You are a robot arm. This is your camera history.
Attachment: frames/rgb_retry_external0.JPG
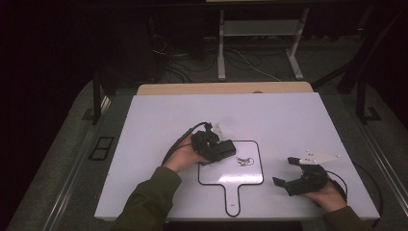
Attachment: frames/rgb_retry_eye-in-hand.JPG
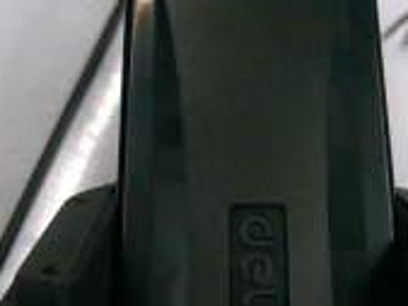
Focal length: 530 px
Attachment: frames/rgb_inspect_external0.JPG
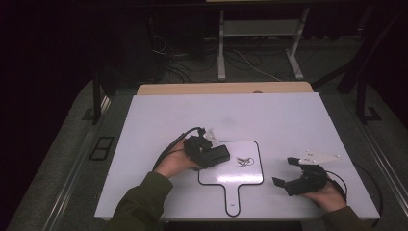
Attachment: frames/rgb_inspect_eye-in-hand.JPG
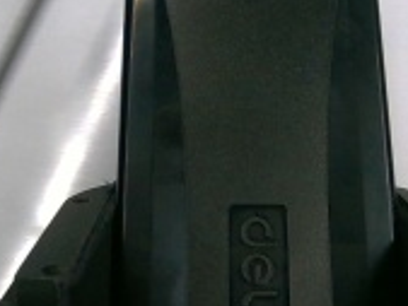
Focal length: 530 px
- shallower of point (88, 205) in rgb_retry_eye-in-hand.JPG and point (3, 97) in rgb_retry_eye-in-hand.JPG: Point (88, 205) in rgb_retry_eye-in-hand.JPG.
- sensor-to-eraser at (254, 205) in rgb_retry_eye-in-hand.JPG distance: 8.3 cm.
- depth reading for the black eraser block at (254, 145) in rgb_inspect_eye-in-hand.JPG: 8.6 cm.
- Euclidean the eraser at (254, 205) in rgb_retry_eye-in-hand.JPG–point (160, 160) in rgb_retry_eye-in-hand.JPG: 1.7 cm.
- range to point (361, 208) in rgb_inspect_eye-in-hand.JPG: 8.3 cm.
